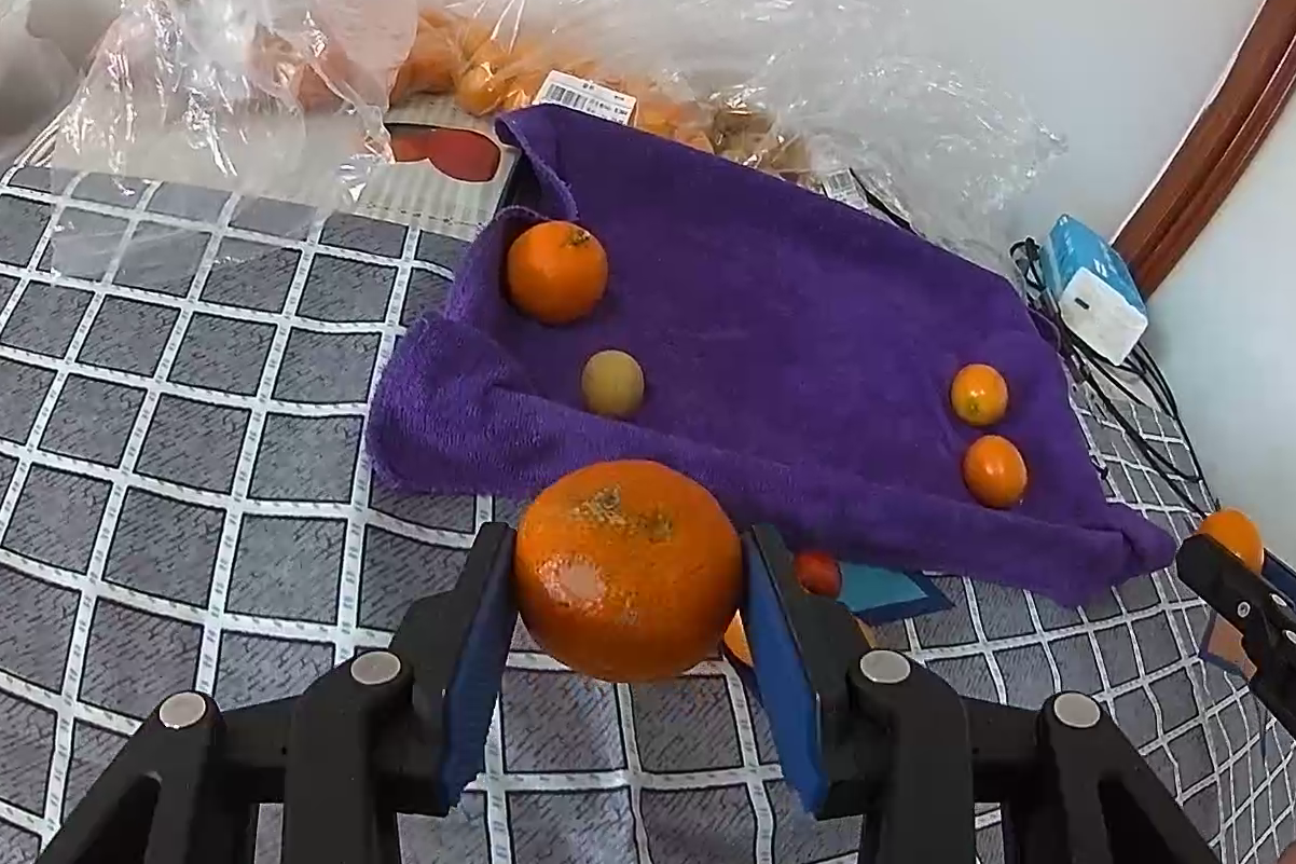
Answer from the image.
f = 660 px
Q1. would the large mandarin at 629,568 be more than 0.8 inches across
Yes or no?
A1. Yes

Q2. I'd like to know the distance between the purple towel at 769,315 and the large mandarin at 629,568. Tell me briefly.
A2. 9.6 inches or so.

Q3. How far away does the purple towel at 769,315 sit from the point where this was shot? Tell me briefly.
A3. I'd estimate 12.8 inches.

